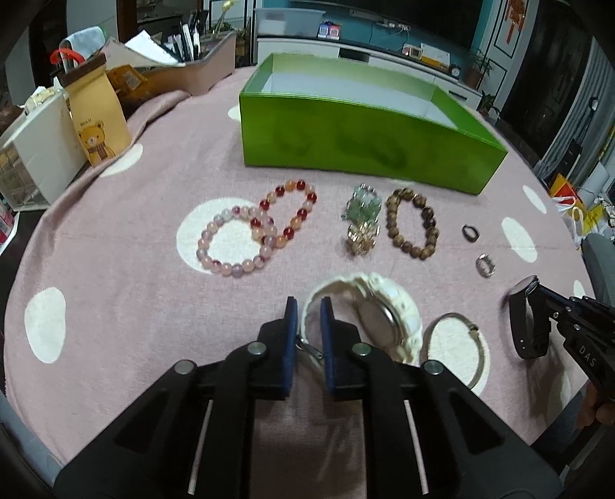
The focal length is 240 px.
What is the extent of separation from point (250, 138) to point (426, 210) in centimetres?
16.9

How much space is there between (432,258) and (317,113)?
0.148m

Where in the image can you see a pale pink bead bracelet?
[232, 242]

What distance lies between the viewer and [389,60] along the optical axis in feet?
4.383

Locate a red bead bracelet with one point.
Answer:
(288, 213)

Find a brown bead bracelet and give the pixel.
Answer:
(413, 223)

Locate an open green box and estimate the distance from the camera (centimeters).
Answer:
[365, 146], 19.1 centimeters

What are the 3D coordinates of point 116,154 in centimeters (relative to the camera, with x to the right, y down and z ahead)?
(-23.8, -11.2, 20.7)

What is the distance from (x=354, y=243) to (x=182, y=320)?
124 mm

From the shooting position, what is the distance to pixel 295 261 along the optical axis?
159 mm

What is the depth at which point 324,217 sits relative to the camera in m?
0.184

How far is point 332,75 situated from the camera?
29.5cm

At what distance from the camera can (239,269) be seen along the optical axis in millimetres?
145

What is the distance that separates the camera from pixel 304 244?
16.8cm

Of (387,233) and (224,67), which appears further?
(224,67)

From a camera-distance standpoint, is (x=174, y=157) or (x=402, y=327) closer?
(x=402, y=327)

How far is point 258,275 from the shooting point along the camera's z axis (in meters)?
0.151

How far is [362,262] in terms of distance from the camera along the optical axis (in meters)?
0.165

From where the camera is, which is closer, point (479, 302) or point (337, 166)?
point (479, 302)

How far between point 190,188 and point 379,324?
7.25 inches

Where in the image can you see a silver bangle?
(457,351)

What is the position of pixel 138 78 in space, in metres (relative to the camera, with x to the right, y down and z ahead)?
(-0.261, -0.256, 0.224)

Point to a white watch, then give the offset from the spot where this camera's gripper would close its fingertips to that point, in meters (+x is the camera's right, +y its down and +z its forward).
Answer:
(378, 319), offset (0.037, 0.004, -0.018)
